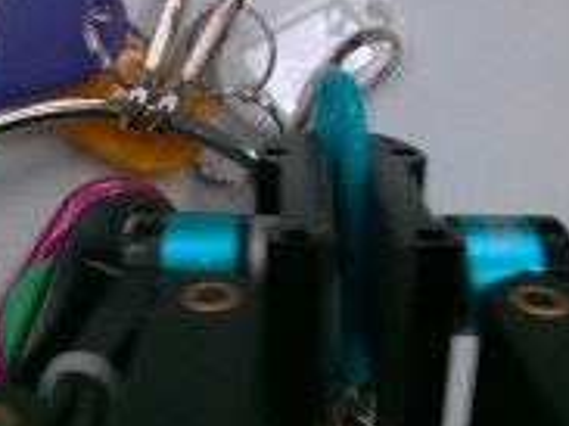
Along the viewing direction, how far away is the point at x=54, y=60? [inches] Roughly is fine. 4
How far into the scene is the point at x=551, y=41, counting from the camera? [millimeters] 156
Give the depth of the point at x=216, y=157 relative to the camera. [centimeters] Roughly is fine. 12
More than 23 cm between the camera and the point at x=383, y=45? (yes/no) no
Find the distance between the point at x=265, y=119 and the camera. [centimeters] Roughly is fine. 12
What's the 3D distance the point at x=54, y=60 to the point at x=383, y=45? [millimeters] 66
